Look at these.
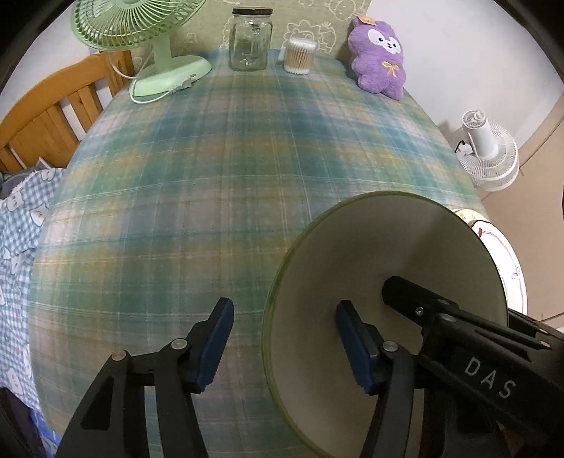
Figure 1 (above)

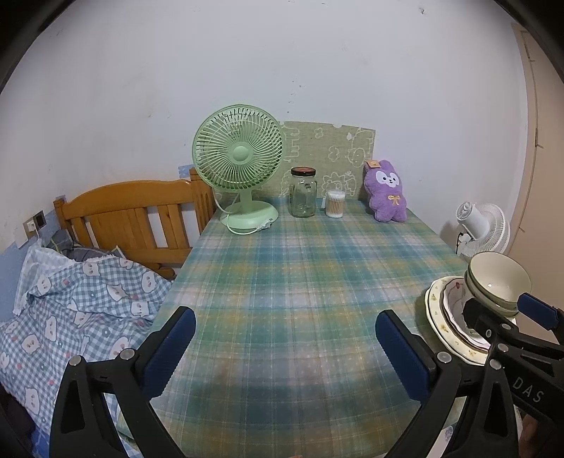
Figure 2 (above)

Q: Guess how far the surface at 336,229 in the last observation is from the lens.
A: I'd estimate 571 mm.
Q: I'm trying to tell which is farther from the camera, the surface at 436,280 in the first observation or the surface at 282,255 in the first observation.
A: The surface at 282,255 in the first observation is deeper.
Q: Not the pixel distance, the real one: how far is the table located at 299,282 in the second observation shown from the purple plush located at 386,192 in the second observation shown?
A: I'd say 425 mm.
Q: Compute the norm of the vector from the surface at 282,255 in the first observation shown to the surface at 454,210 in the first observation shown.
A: Approximately 260 mm.
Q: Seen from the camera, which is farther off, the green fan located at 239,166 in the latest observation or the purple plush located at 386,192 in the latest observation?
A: The purple plush is farther.
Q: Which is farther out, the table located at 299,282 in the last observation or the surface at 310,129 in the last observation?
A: My answer is the surface at 310,129 in the last observation.
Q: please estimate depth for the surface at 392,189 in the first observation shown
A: Somewhere near 234 mm.
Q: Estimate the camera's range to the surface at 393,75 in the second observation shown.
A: Close to 496 mm.
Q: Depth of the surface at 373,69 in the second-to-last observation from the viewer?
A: It's 301 mm away.
